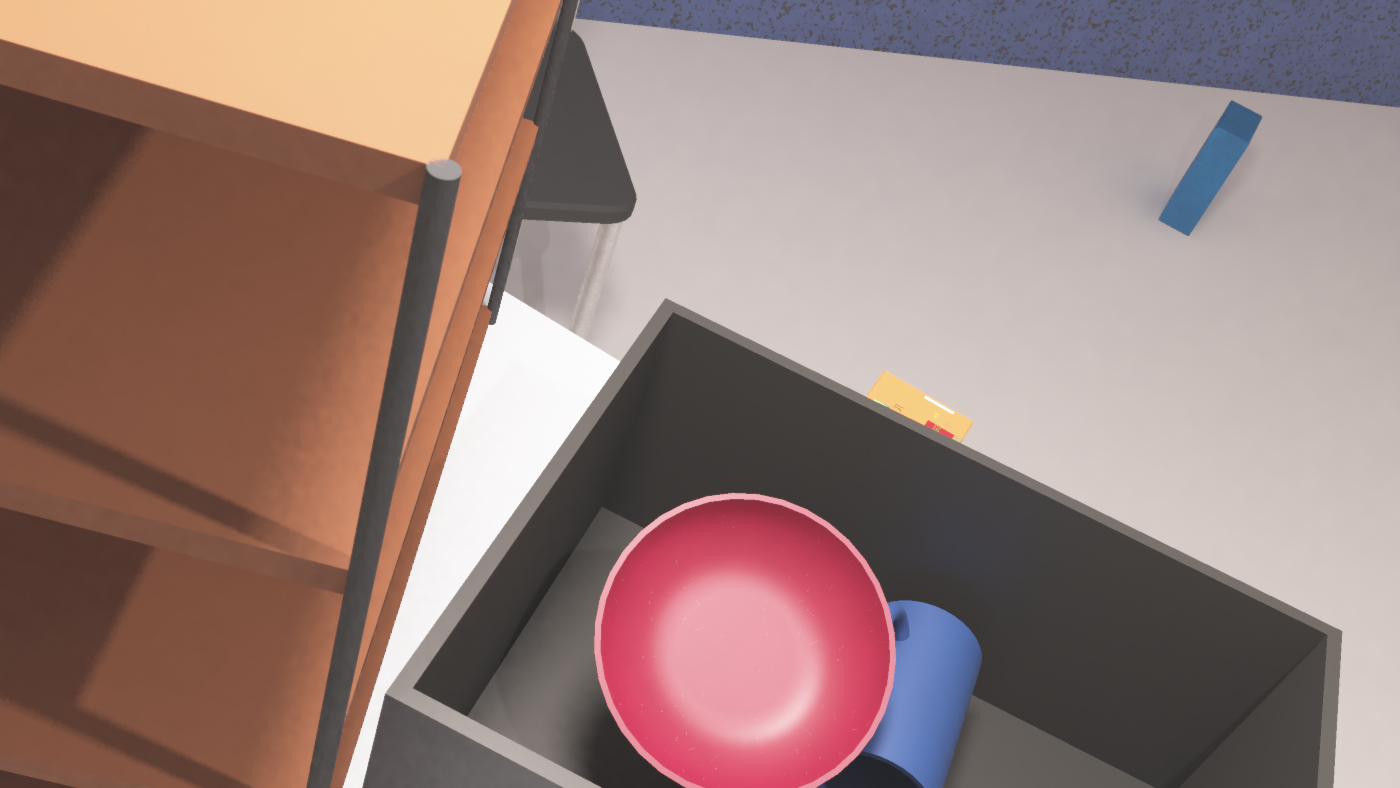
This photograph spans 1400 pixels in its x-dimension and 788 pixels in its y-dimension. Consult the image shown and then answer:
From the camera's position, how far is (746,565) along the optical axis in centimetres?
78.4

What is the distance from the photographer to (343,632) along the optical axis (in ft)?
1.513

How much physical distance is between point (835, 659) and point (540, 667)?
0.168 m

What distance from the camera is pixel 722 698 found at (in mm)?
761

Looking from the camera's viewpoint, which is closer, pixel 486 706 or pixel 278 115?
pixel 278 115

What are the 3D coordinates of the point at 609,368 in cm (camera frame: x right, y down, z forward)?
(-6.2, -1.7, 101.4)

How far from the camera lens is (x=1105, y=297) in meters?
2.876

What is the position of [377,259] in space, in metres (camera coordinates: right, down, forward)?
(-0.119, -0.049, 0.545)

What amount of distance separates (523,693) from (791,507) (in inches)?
7.19

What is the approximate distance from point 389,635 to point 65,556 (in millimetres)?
229

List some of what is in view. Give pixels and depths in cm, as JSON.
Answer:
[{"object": "mug", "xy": [919, 702], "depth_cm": 79.0}]

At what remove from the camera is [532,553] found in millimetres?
737

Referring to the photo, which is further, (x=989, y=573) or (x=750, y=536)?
(x=989, y=573)

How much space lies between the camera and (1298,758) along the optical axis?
736 millimetres

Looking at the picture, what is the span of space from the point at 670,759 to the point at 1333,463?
7.548 feet

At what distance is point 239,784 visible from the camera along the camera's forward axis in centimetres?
55.4

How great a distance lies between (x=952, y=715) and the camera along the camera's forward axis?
2.633ft

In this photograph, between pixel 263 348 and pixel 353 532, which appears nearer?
pixel 353 532
